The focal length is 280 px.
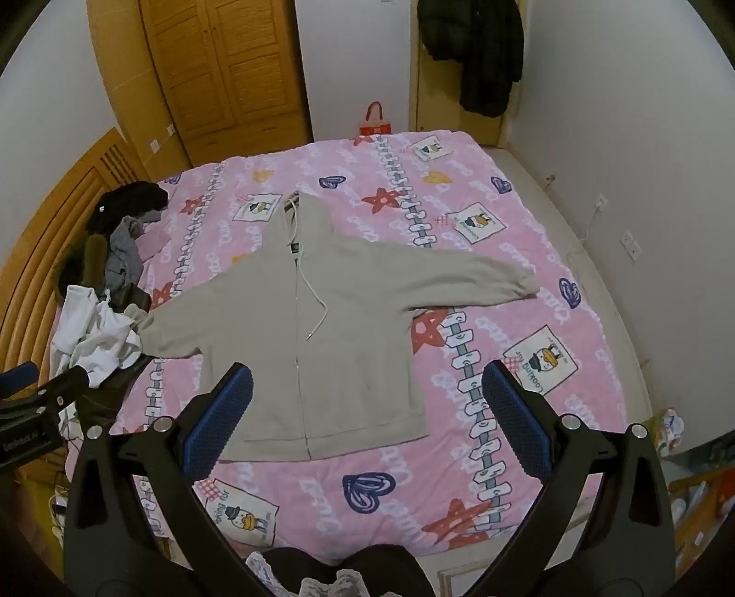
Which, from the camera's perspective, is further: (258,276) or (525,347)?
(258,276)

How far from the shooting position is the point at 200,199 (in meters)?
1.17

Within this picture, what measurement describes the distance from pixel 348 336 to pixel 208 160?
1.97m

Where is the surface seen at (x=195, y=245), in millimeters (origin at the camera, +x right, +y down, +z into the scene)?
(-719, -175, 1011)

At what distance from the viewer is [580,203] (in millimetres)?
1467

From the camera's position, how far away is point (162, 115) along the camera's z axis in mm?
1364

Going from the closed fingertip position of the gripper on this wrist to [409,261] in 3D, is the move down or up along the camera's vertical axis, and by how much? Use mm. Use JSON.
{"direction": "up", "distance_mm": 119}

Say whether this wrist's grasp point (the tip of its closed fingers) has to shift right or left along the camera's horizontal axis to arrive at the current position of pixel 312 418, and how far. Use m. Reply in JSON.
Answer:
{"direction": "left", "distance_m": 0.141}

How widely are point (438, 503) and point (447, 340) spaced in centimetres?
43.6

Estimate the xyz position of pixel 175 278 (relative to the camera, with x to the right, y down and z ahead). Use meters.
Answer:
(-0.750, -0.037, 0.920)

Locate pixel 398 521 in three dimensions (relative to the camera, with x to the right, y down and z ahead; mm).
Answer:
(71, 547, 490)

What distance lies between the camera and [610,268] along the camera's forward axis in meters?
1.29

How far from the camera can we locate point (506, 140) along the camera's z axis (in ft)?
6.79

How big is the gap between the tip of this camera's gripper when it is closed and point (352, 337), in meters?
0.65

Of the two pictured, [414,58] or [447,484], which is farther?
[414,58]

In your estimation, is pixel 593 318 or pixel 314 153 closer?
pixel 593 318

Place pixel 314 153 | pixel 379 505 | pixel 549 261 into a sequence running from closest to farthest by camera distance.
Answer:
pixel 379 505
pixel 549 261
pixel 314 153

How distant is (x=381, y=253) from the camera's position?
919 mm

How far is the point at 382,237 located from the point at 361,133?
143.5 centimetres

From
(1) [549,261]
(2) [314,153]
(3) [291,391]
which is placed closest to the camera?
(3) [291,391]

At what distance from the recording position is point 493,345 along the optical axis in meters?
0.73

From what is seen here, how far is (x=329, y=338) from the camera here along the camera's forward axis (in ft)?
2.53

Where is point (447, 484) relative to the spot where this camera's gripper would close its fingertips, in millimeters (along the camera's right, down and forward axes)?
(186, 429, 403)

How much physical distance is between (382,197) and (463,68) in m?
1.40

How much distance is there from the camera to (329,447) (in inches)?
23.72

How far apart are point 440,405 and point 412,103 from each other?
6.760ft

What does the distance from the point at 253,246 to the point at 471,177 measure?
3.147 feet
